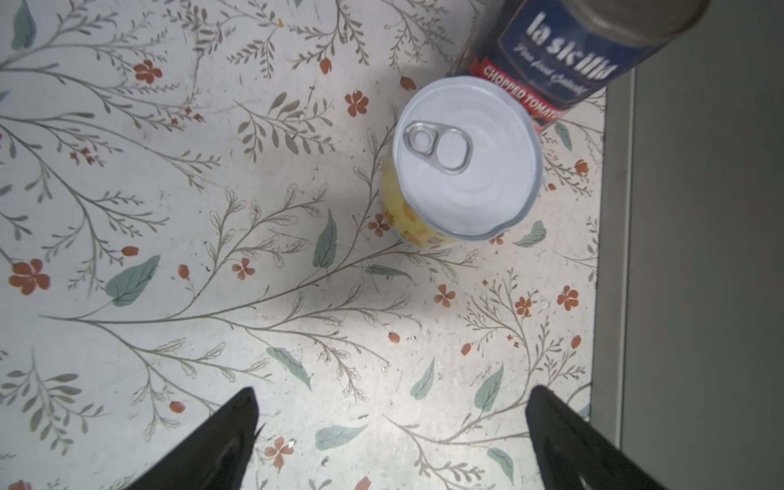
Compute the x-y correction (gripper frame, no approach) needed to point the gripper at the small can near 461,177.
right by 3.4 cm, up by 5.6 cm
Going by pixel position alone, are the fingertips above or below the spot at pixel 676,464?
above
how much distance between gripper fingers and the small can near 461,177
about 9.5 cm
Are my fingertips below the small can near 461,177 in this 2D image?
yes
